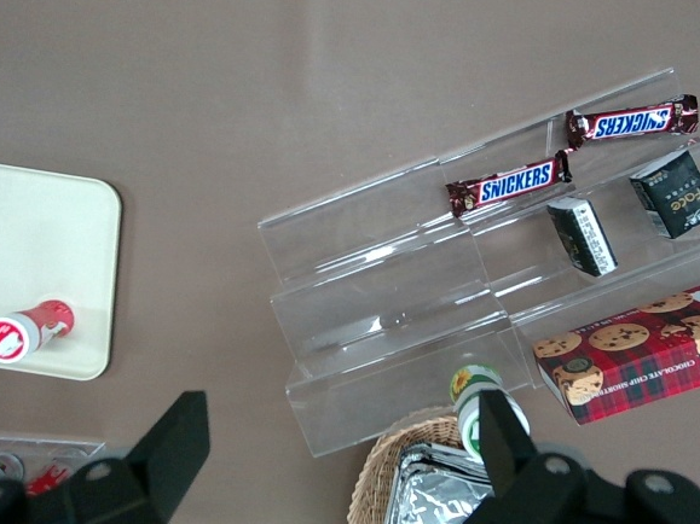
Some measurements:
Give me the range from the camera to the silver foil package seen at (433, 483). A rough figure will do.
53 centimeters
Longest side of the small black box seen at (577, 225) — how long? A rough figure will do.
9 centimeters
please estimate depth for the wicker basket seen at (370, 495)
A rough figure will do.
57 centimeters
